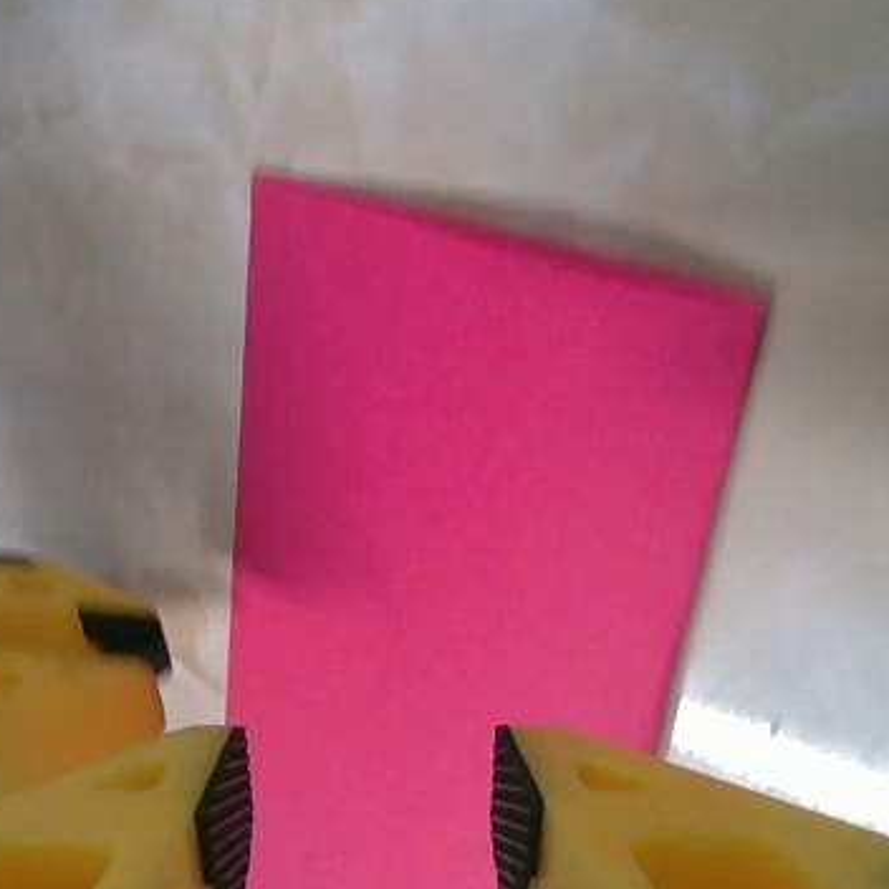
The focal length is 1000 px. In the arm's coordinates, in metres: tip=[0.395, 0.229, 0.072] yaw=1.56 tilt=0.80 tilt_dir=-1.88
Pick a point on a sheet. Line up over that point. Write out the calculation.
Sheet: at (478, 539)
Going straight down, the gripper lands at: (683, 580)
Offset right in the picture: about -0.034 m
Offset up in the picture: about -0.003 m
Picture right, in the arm's axes = (cos(yaw), sin(yaw)) = (cos(1.56), sin(1.56)) = (0.011, 1.000)
Picture up, in the arm's axes = (-sin(yaw), cos(yaw)) = (-1.000, 0.011)
Move = offset right * picture right + offset up * picture up = -0.034 * (0.011, 1.000) + (-0.003) * (-1.000, 0.011) = (0.003, -0.034) m
New position = tip + move = (0.395, 0.229) + (0.003, -0.034) = (0.398, 0.195) m
Length of the move = sqrt(0.003^2 + (-0.034)^2) = 0.034 m
Lined up before the move (within 0.02 m)? 0.034 >= 0.02, so no
